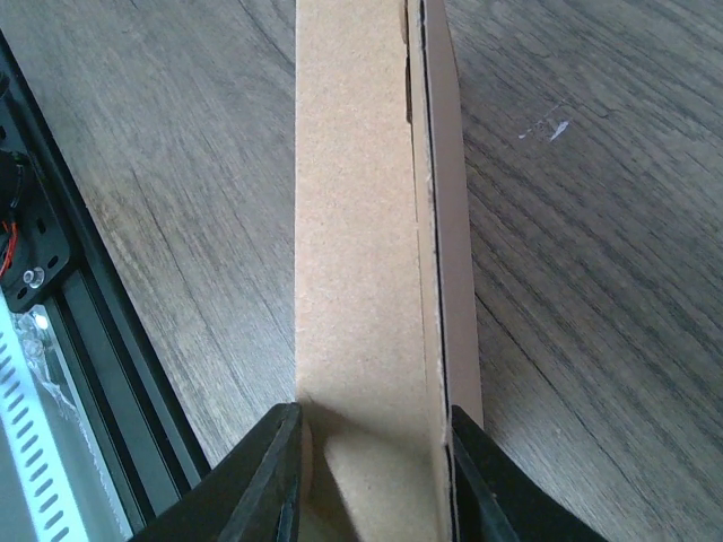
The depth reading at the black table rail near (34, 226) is 33 centimetres.
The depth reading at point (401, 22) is 10 centimetres.
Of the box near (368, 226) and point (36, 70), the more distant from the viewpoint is point (36, 70).
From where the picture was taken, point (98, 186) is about 33 centimetres away.
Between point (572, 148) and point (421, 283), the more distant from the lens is point (572, 148).
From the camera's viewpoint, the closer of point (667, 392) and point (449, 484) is point (449, 484).
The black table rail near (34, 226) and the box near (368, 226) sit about 34 centimetres from each other.
